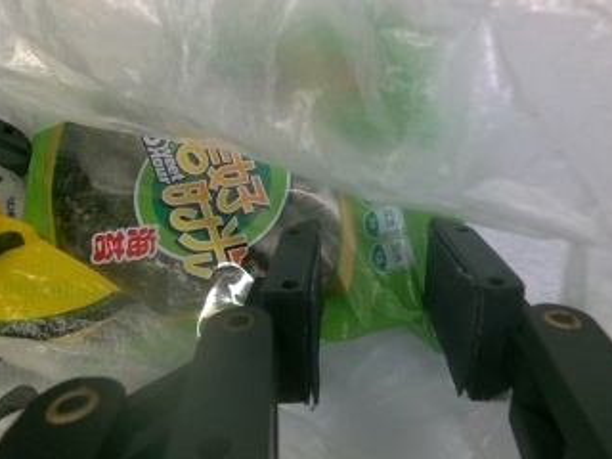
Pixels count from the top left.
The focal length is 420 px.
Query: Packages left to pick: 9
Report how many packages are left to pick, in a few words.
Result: 9 packages
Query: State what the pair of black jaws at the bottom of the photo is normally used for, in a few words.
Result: gripping and picking up objects
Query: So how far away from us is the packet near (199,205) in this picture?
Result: ~13 cm
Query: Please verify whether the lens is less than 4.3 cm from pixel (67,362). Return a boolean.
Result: false
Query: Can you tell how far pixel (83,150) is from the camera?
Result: ~15 cm
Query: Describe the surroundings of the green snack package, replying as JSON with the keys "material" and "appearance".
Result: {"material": "plastic", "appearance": "translucent and wrinkled"}
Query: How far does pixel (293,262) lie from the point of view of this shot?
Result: ~8 cm
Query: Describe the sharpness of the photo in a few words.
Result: slightly soft and grainy
